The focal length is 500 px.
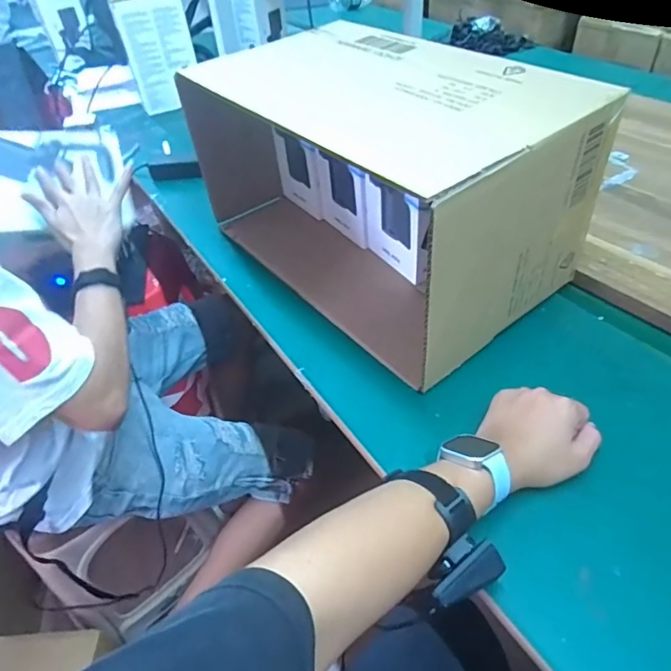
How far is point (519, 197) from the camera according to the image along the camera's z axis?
476 mm

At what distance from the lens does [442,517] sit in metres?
0.386

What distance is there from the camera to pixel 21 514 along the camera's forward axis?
0.678 metres

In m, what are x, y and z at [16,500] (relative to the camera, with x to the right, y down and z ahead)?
(-0.418, 0.216, 0.660)

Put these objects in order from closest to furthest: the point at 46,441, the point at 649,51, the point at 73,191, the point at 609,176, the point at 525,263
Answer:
1. the point at 525,263
2. the point at 46,441
3. the point at 73,191
4. the point at 609,176
5. the point at 649,51

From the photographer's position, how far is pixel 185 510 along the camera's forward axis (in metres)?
0.804

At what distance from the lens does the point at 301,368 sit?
2.020ft

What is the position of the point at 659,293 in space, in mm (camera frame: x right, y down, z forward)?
(403, -52, 627)

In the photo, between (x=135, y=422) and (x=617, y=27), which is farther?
(x=617, y=27)

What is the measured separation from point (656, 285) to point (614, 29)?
3.287 ft

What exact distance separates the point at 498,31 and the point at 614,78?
0.330m

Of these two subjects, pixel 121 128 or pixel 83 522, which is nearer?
pixel 83 522

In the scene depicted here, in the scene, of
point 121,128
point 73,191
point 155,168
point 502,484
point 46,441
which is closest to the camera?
point 502,484

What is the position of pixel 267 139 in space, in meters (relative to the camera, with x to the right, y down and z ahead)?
(-0.106, -0.306, 0.787)

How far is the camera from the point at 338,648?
31.2cm

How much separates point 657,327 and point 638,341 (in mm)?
27

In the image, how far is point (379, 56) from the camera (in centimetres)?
64.0

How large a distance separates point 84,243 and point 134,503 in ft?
1.284

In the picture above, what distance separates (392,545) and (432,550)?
0.048m

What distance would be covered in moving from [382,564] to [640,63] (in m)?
1.429

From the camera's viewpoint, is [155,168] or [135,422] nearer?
[135,422]

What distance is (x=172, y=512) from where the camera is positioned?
800 millimetres

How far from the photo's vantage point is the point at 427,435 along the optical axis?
21.08 inches
